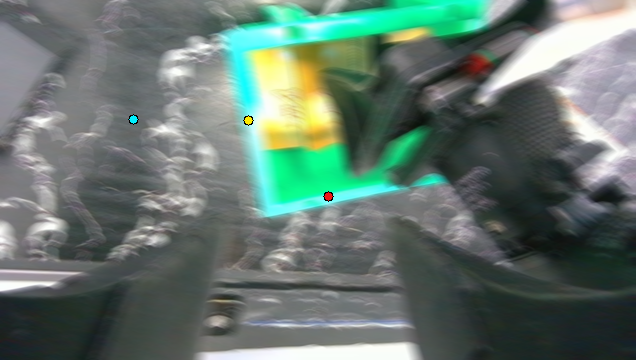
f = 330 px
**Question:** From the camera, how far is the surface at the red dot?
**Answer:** approximately 8.8 in

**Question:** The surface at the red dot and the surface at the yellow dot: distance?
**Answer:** approximately 3.1 in

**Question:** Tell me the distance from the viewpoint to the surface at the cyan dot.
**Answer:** approximately 9.6 in

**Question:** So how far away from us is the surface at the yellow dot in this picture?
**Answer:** approximately 7.1 in

